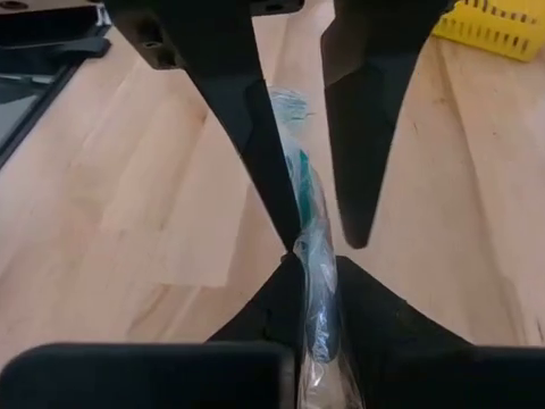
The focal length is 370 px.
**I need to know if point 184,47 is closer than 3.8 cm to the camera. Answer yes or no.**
No

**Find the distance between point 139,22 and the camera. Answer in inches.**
3.7 in

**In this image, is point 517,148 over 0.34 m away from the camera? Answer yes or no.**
No

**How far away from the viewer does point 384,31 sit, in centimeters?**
9.1 cm

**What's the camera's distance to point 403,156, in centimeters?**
23.3 cm

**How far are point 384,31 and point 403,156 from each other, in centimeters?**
15.4 cm

